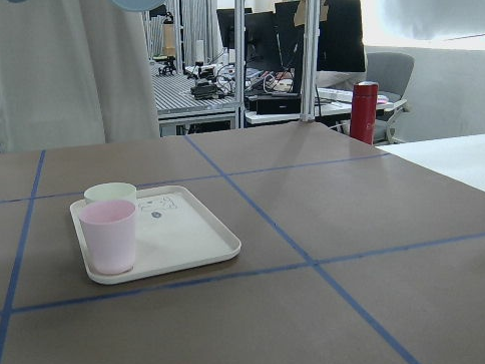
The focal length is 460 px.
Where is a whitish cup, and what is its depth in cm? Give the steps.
Position in the image: (107, 222)
Edge pixels: (107, 201), (107, 274)
Size in pixels = 274 - 201 = 73 px
Actual size ≈ 10.2 cm
Distance = focal length · actual size / size in pixels = 460 · 10.2 / 73 = 64.3 cm
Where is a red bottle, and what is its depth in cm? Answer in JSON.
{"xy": [366, 91], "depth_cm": 123.8}
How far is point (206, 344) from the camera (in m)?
0.480
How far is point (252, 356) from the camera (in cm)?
46.0
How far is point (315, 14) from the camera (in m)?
1.260
